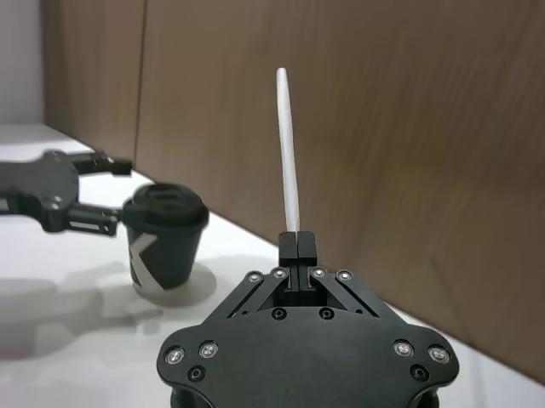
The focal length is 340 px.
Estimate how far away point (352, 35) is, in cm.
40.5
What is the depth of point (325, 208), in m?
0.46
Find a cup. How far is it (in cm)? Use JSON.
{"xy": [163, 242], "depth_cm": 33.8}
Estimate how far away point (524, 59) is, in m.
0.32
